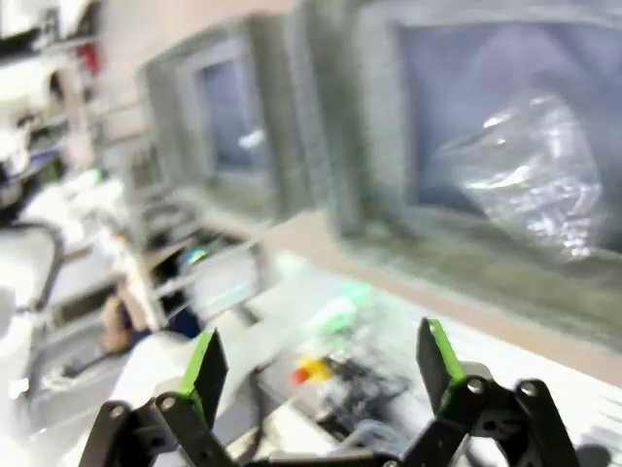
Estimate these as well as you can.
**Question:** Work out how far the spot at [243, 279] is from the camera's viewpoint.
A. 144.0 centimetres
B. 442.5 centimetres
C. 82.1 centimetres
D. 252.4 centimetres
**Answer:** D

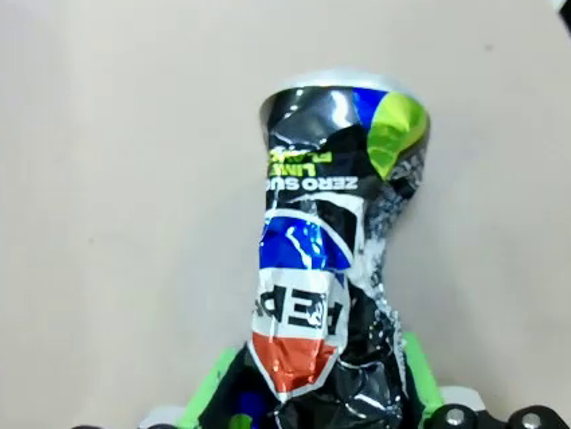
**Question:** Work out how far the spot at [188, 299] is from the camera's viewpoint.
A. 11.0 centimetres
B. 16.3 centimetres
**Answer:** B

